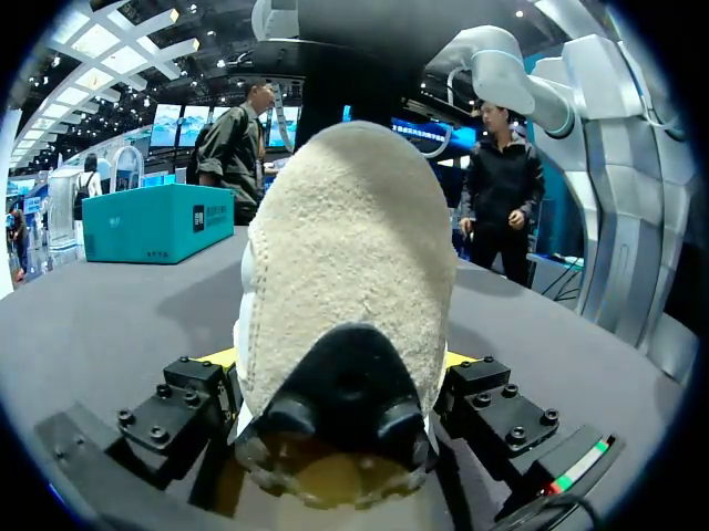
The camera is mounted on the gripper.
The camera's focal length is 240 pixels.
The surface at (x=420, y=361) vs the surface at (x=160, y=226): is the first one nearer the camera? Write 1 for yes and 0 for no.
1
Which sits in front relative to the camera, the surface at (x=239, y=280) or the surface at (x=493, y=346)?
surface at (x=493, y=346)
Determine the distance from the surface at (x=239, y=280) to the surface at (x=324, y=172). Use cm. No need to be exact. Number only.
27
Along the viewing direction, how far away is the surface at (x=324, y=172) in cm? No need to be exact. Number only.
6
